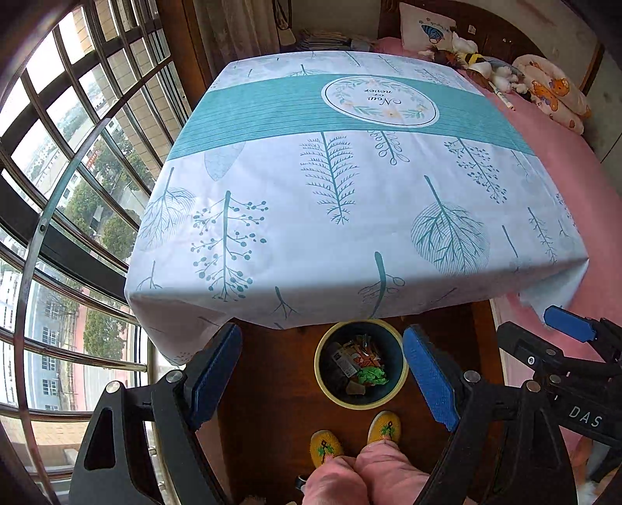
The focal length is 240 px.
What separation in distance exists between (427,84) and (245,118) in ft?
1.278

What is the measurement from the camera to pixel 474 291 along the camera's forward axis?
233mm

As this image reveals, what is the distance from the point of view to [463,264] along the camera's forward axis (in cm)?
19.9

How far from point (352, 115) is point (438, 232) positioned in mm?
215

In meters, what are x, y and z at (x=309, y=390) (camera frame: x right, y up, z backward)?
(-0.036, -0.413, -0.715)

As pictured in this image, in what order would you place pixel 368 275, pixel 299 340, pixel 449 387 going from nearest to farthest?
pixel 449 387 < pixel 368 275 < pixel 299 340

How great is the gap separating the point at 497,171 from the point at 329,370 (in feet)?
1.998

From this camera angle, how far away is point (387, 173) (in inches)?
9.66

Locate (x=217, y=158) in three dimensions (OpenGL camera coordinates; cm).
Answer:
(-13.2, 13.8, -26.5)

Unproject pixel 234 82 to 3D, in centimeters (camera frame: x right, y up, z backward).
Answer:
(-18.3, 39.0, -37.4)

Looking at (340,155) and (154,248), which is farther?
(340,155)

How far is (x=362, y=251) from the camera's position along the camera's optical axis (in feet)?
0.676

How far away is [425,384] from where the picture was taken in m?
0.085

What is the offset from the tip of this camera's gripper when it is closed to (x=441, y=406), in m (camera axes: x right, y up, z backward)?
(0.045, -0.017, 0.062)

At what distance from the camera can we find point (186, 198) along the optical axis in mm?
238

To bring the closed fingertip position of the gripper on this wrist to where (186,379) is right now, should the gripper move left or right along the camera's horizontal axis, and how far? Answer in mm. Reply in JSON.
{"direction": "left", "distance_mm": 49}

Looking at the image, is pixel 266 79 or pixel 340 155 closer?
pixel 340 155

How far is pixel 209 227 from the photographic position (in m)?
0.222

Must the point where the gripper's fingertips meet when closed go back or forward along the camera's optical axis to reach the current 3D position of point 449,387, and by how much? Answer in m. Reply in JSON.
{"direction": "back", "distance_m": 0.064}

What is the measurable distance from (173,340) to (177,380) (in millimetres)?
278

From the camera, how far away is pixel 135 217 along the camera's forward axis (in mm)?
502

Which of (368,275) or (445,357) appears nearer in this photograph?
(445,357)

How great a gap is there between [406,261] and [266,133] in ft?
0.797

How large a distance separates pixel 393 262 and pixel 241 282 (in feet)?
0.435

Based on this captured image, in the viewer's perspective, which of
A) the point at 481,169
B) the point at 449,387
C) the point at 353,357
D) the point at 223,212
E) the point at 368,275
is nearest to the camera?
the point at 449,387

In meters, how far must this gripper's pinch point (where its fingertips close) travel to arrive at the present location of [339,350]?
0.552

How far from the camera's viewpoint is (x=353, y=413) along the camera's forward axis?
26.68 inches
